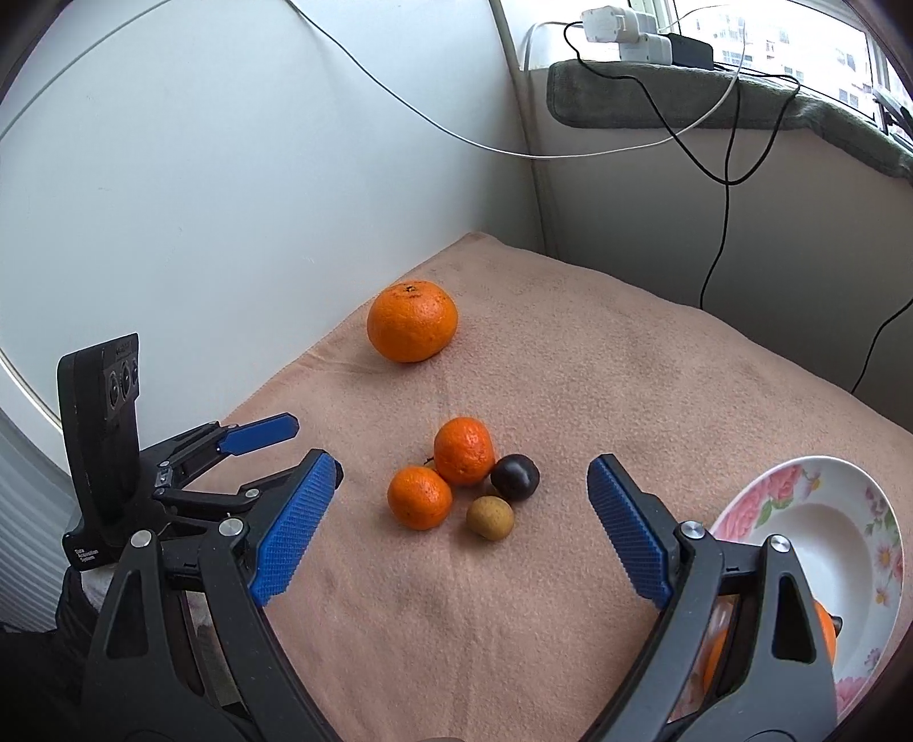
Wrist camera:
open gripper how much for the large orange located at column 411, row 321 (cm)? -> Probably around 7.3 cm.
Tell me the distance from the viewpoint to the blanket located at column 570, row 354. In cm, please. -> The blanket located at column 570, row 354 sits about 24.8 cm away.
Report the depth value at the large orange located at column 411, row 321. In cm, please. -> I'd say 25.8 cm.
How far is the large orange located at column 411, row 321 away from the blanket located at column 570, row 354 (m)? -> Estimated: 0.119 m.
